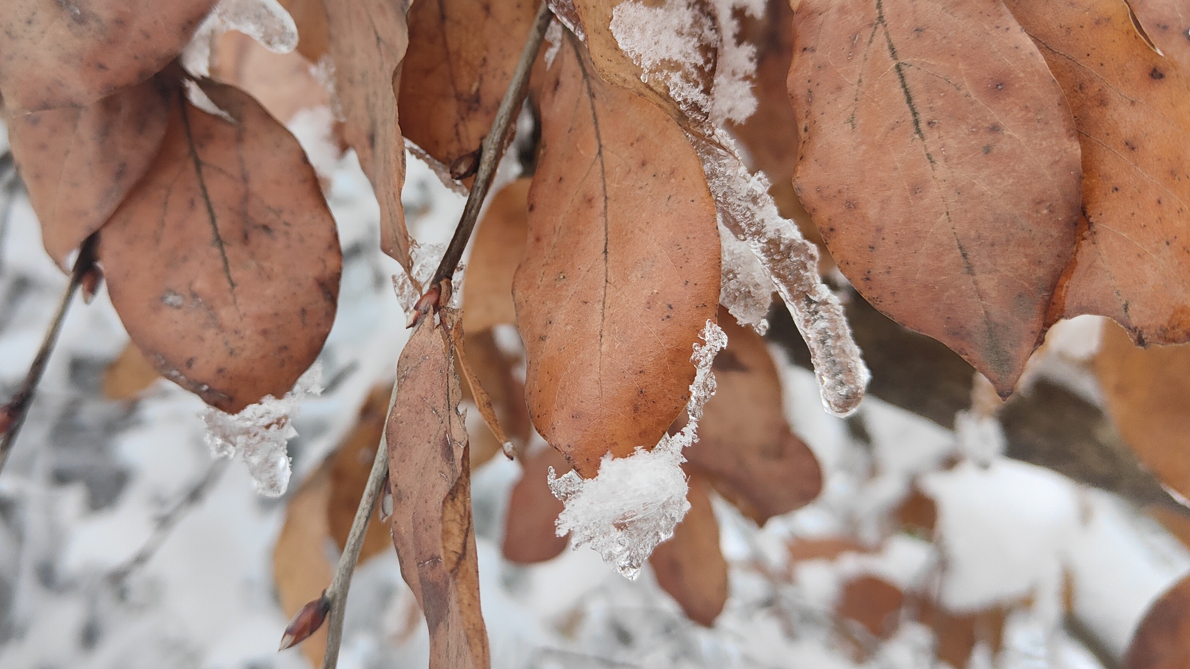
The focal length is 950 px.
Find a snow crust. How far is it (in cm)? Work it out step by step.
Pixel: (637, 482)
Edge pixels: (593, 547), (725, 338)
Apparent size = sqrt((725 - 593)^2 + (547 - 338)^2) = 247 px
True size: about 2.6 cm
Depth = focal length * true size / apparent size = 950 * 2.6 / 247 = 10.0 cm
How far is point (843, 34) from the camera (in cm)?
9.1
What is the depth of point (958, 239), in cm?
8.6
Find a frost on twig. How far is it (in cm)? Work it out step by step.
Pixel: (789, 275)
Edge pixels: (714, 144), (861, 400)
Apparent size = sqrt((861 - 714)^2 + (400 - 144)^2) = 295 px
True size: about 3.3 cm
Depth = focal length * true size / apparent size = 950 * 3.3 / 295 = 10.6 cm
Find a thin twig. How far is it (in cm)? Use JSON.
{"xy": [9, 441], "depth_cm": 12.6}
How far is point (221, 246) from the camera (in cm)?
12.2
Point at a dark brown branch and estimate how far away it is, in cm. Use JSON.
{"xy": [1024, 414], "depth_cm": 21.7}
